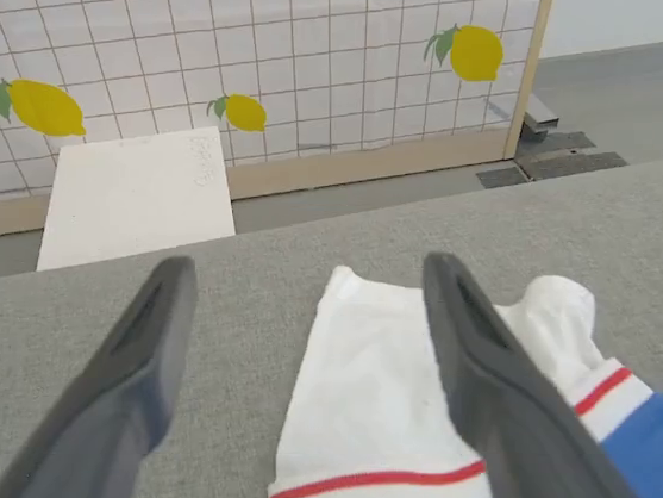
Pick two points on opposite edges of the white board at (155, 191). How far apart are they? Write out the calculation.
Actual size ~ 21.9 cm
Edges: (49, 209), (225, 180)
Apparent size = sqrt((225 - 49)**2 + (209 - 180)**2) = 178 px
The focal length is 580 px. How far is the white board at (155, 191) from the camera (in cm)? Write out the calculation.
Depth = focal length * actual size / apparent size = 580 * 21.9 / 178 = 71.4 cm
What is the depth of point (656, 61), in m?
1.125
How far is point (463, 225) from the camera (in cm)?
33.7
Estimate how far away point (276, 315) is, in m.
0.293
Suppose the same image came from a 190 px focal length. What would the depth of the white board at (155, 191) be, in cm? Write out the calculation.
Depth = focal length * actual size / apparent size = 190 * 21.9 / 178 = 23.4 cm
